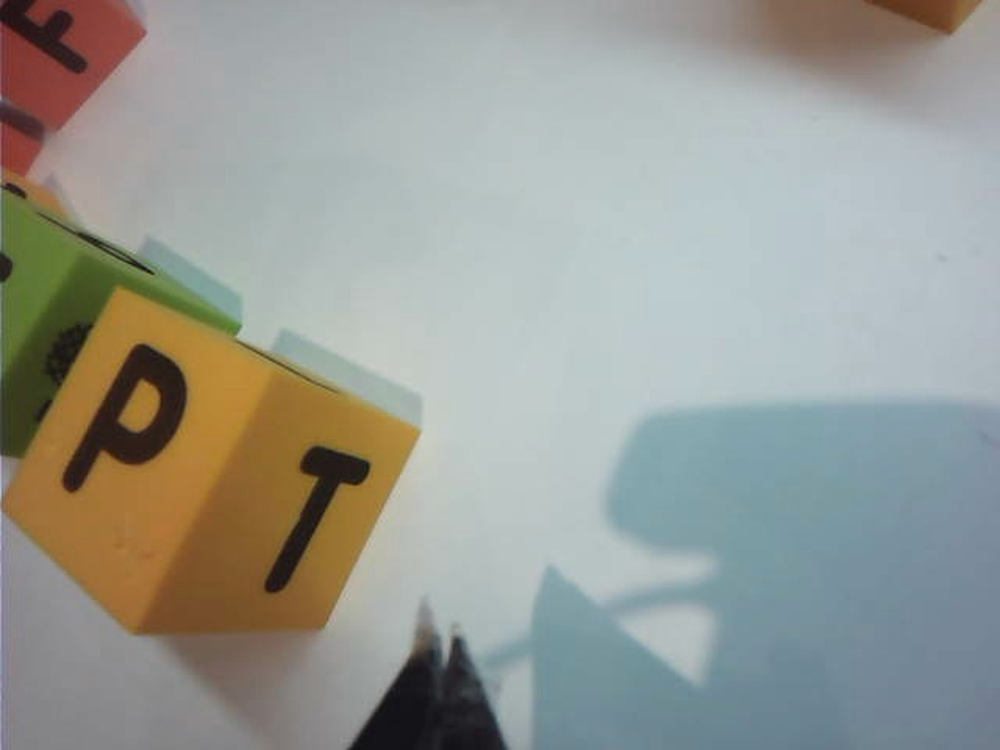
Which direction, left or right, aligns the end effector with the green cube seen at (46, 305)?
left
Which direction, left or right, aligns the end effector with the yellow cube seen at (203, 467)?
left
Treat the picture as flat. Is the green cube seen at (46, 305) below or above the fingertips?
above
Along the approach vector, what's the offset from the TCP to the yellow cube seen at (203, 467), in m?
0.034 m
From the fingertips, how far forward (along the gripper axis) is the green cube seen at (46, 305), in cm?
7.8 cm
